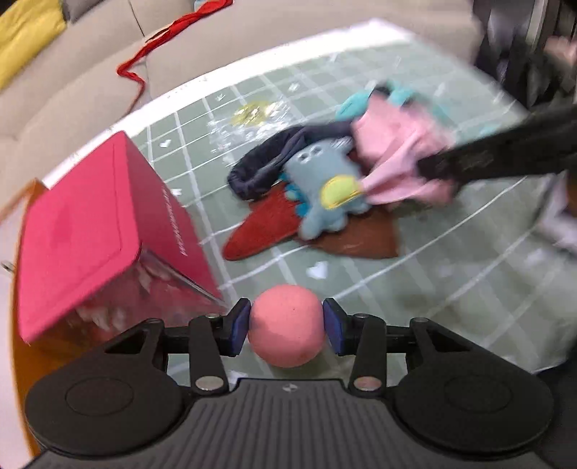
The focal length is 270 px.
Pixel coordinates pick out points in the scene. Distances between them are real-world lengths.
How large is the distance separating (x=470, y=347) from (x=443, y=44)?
82.4 cm

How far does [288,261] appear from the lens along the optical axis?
0.704 ft

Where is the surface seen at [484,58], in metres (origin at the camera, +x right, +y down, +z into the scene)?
(0.611, -0.576, 0.532)

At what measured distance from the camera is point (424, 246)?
0.204 m

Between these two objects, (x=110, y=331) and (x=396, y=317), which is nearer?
(x=110, y=331)

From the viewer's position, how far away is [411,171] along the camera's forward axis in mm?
173

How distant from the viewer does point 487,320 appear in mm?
169

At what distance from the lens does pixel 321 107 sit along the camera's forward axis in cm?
29.4

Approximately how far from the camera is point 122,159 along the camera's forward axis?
0.430ft

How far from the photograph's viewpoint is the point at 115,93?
44.3 cm

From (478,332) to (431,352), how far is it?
0.482 feet

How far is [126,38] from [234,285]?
1071 mm

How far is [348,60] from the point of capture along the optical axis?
34.4cm

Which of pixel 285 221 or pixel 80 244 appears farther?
pixel 285 221

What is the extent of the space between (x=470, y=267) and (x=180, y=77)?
1.790 ft

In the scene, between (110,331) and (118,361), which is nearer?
(118,361)

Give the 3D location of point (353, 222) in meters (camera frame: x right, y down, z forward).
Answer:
(0.050, -0.015, 0.213)

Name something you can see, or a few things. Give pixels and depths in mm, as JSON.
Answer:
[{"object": "green checked cloth", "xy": [414, 274], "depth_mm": 196}, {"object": "pink foam ball", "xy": [286, 324], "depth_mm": 130}]
